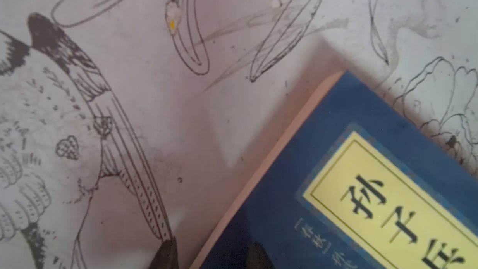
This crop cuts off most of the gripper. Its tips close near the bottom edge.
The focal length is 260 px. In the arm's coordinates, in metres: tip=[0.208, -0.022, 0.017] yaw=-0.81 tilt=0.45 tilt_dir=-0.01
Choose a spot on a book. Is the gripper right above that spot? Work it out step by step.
Book: at (407, 261)
Where the gripper would land: (205, 252)
Error right in the picture ≈ 0.074 m
Error up in the picture ≈ -0.005 m
Picture right, in the arm's axes = (cos(yaw), sin(yaw)) = (cos(-0.81), sin(-0.81)) = (0.689, -0.724)
Picture up, in the arm's axes = (-sin(yaw), cos(yaw)) = (0.724, 0.689)
Move = error right · picture right + error up · picture up = 0.074 · (0.689, -0.724) + (-0.005) · (0.724, 0.689) = (0.047, -0.057) m
New position = tip + move = (0.208, -0.022) + (0.047, -0.057) = (0.255, -0.079) m
Distance to move = √(0.047² + (-0.057)²) = 0.074 m
Lined up (within 0.02 m)? 0.074 ≥ 0.02, so no
